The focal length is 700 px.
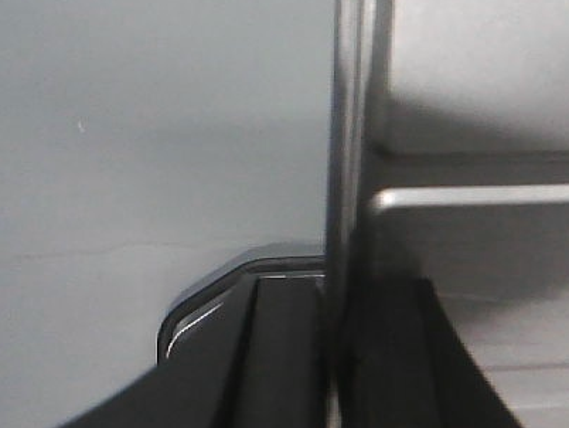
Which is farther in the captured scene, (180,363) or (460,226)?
(460,226)

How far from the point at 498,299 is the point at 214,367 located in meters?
0.078

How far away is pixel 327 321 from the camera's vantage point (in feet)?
0.334

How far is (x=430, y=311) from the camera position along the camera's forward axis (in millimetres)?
99

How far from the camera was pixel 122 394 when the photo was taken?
7.8 cm

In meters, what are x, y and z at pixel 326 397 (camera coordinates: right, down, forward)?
(0.005, 0.023, 0.091)

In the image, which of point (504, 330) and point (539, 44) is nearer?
point (539, 44)

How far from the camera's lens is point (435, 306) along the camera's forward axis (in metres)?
0.101

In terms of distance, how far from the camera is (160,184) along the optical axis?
3.180 feet

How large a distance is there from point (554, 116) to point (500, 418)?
56 millimetres

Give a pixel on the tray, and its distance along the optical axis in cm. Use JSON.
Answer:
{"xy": [565, 53], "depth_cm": 10.8}

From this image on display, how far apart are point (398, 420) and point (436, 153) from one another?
0.051 m

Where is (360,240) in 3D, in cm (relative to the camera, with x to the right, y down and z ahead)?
(1.2, 0.4, 10.9)

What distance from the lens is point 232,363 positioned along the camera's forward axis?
86mm

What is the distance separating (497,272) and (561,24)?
0.150ft

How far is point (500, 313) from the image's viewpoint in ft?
0.471

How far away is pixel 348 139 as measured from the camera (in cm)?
10.6
